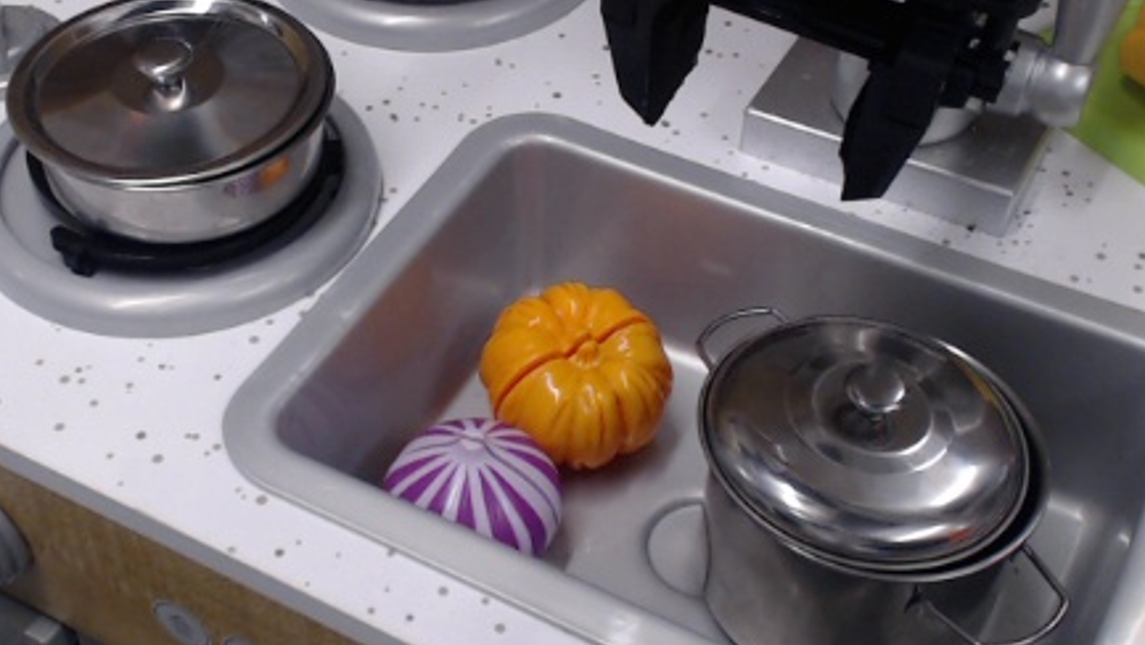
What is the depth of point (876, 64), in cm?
34.0
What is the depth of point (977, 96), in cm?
34.5
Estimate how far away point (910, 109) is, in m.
0.344
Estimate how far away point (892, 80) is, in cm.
34.1
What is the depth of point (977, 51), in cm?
33.9
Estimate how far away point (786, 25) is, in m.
0.358
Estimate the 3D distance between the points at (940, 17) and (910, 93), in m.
0.017
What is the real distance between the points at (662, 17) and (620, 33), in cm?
1.1
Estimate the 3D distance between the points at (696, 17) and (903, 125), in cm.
6.8
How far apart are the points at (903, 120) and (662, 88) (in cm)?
6.7
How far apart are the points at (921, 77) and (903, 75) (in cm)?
0.4
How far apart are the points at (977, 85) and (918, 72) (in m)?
0.016
